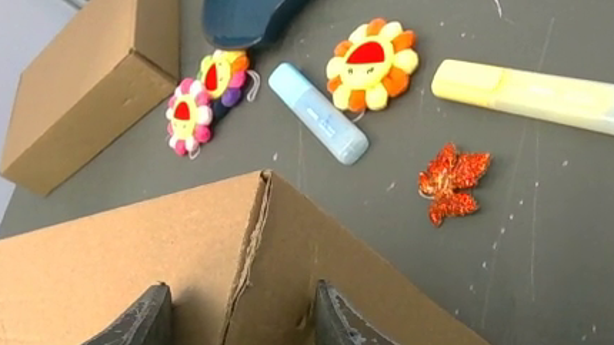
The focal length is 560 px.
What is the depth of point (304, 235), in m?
0.154
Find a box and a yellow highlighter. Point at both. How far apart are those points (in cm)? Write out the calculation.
Box: at (107, 67), depth ≈ 56.0 cm
Yellow highlighter: at (606, 109), depth ≈ 25.8 cm
Difference in the image plane ≈ 33.1 cm
Depth difference = 56.0 - 25.8 = 30.2 cm
Total distance = sqrt(difference in the image plane^2 + depth difference^2) = sqrt(33.1^2 + 30.2^2) = 44.8 cm
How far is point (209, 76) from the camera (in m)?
0.501
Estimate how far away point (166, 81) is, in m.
0.564
